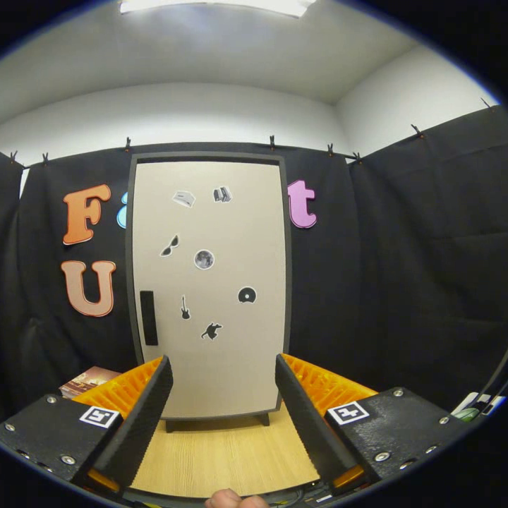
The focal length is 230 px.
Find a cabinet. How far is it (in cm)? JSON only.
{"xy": [209, 282], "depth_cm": 37.6}
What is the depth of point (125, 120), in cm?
110.2
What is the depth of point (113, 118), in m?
1.09
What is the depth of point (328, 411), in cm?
6.7
